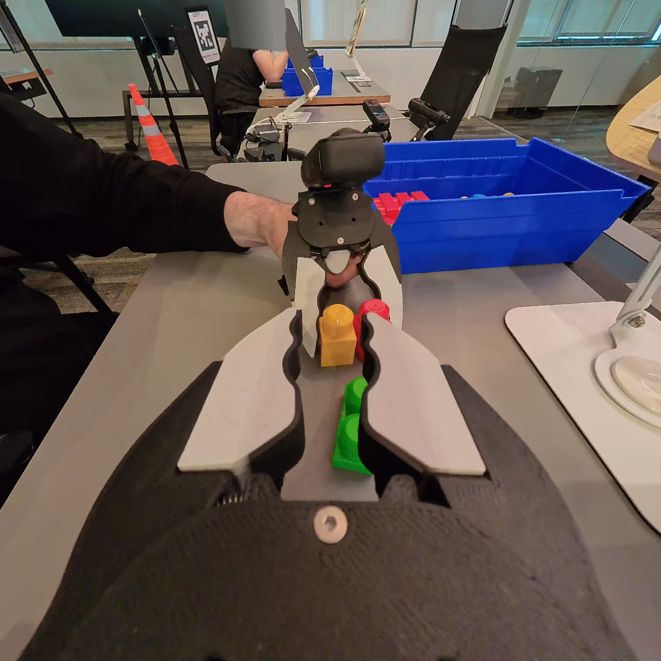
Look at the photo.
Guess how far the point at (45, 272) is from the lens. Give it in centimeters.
166.1 cm.
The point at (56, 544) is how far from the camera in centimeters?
17.7 cm.
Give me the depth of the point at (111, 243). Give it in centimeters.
35.0 cm.
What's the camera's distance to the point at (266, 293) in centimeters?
34.5 cm.
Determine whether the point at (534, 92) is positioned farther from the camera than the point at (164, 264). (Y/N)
Y.
